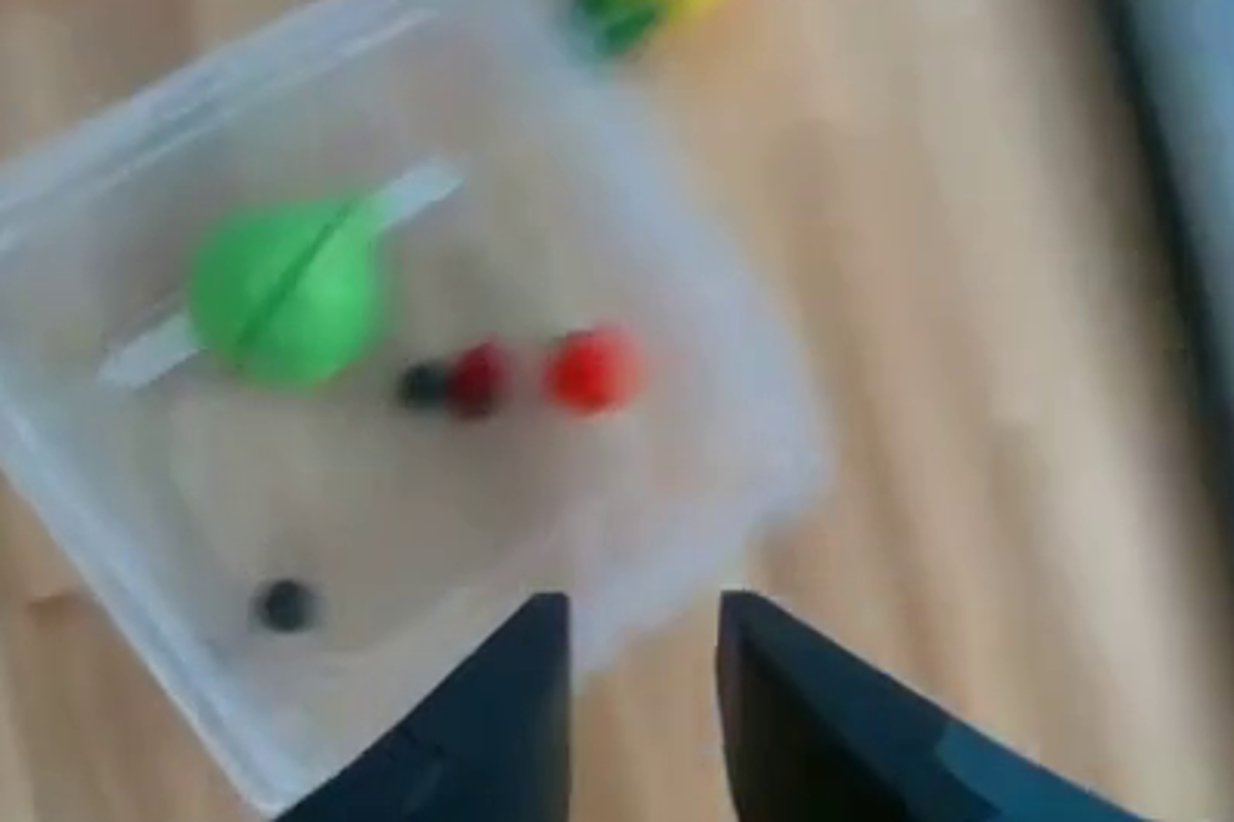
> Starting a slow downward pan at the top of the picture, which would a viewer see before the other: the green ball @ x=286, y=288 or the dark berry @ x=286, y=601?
the green ball
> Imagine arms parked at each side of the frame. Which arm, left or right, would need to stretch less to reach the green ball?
left
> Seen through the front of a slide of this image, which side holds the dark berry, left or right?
left
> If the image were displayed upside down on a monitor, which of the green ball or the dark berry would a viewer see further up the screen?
the dark berry
